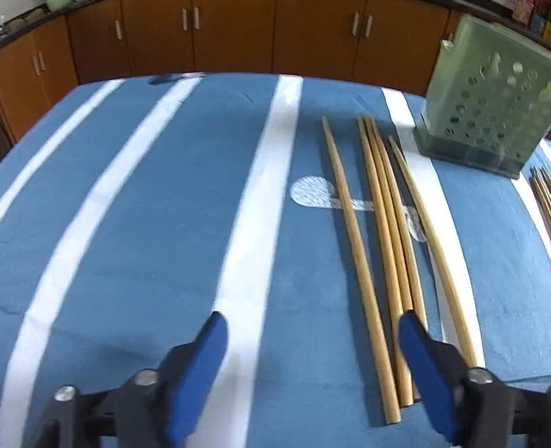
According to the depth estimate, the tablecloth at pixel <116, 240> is 194 millimetres from the camera.
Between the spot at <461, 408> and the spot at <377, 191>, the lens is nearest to the spot at <461, 408>.
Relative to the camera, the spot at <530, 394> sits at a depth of 54 millimetres.
